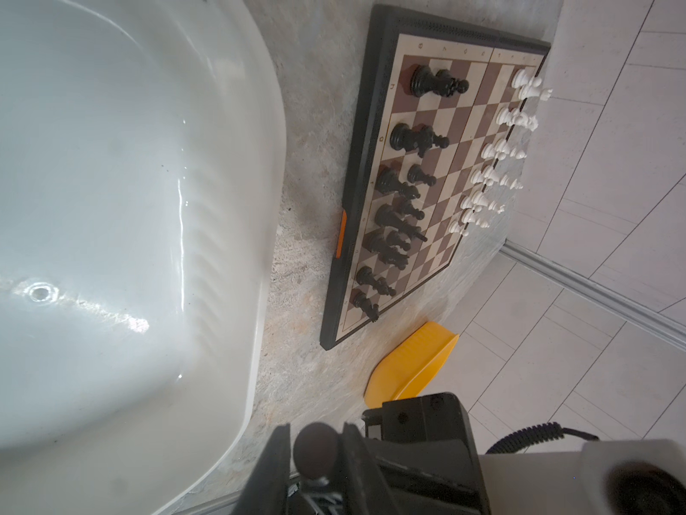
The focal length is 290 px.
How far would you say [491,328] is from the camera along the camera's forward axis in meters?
0.841

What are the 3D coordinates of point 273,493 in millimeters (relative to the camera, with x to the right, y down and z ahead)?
(-15, 48, 58)

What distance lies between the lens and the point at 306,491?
6.1 cm

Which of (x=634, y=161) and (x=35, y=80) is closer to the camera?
(x=35, y=80)

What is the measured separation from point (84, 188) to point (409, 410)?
7.84 inches

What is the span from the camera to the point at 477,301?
87.7 centimetres

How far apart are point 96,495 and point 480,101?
16.55 inches

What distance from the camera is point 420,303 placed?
1.872 ft

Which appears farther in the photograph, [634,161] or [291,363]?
[634,161]

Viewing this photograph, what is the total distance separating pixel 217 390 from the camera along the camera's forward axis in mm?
187

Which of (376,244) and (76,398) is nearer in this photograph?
(76,398)

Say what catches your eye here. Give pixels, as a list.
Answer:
- board (441,133)

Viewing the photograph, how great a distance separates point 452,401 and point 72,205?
0.204 meters

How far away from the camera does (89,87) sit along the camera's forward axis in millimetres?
103

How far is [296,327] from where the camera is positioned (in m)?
0.294

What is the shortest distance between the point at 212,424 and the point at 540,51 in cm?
46.6

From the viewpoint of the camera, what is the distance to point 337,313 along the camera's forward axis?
0.305m

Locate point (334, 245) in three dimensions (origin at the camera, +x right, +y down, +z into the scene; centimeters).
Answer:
(-1.0, -1.0, 27.3)
